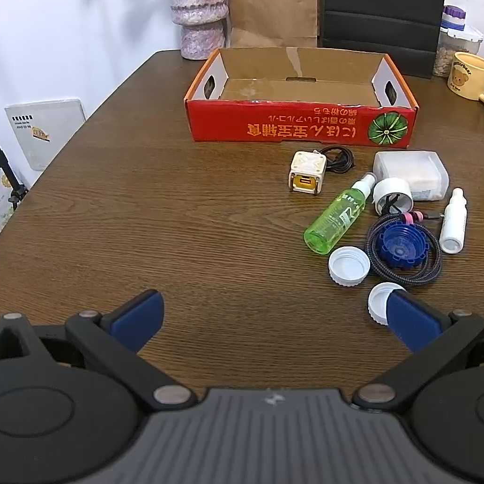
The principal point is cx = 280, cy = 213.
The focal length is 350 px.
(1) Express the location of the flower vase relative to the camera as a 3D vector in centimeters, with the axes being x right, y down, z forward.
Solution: (-16.8, -42.5, 66.4)
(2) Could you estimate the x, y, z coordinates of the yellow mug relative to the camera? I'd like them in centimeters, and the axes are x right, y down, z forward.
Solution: (40.5, -26.7, 60.2)
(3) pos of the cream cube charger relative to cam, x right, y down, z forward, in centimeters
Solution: (3.6, -4.0, 40.8)
